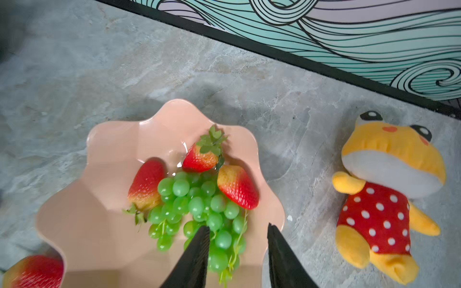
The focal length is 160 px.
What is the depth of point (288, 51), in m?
0.336
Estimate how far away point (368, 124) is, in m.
0.243
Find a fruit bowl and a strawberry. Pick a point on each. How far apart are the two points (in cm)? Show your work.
Fruit bowl: at (111, 255), depth ≈ 19.3 cm
Strawberry: at (236, 185), depth ≈ 18.8 cm
Gap across the image ≈ 16.9 cm
Depth gap = 19.3 - 18.8 = 0.5 cm
Total distance = sqrt(gap across the image^2 + depth gap^2) = sqrt(16.9^2 + 0.5^2) = 16.9 cm
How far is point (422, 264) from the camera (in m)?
0.251
